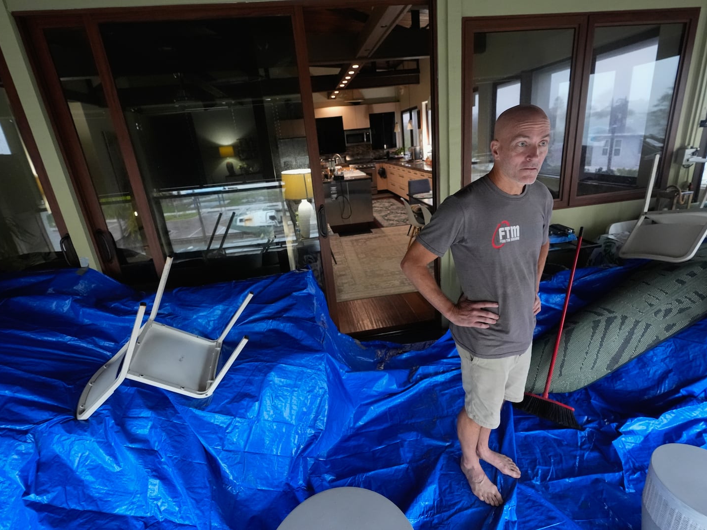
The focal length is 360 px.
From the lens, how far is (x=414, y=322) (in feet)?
9.36

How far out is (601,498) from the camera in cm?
147

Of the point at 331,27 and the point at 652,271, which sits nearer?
the point at 652,271

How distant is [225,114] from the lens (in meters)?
2.28

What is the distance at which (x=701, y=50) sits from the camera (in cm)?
265

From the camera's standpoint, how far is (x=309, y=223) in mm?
2540

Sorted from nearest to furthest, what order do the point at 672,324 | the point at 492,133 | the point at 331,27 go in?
the point at 672,324 < the point at 492,133 < the point at 331,27

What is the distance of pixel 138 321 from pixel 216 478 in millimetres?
746

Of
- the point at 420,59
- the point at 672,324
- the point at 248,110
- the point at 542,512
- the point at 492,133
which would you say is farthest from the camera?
the point at 420,59

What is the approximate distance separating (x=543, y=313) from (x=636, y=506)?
1113 millimetres

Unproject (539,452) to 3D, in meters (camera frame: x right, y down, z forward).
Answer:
(0.89, 0.89, 1.69)

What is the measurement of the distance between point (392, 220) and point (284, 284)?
451 cm

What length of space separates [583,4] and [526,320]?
7.77 ft

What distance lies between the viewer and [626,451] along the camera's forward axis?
1.63m

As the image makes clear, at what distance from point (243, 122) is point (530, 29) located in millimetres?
2000

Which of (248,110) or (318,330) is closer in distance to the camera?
(318,330)

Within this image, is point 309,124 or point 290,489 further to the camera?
point 309,124

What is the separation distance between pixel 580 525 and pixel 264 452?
1.30 metres

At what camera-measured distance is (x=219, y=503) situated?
143 centimetres

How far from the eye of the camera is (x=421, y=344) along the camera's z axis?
8.11 ft

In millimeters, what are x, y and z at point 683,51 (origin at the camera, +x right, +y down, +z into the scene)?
(2477, -1597, 2644)

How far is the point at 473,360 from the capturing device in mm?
1373

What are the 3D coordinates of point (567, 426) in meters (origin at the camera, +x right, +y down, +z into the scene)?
(1.07, 0.81, 1.77)
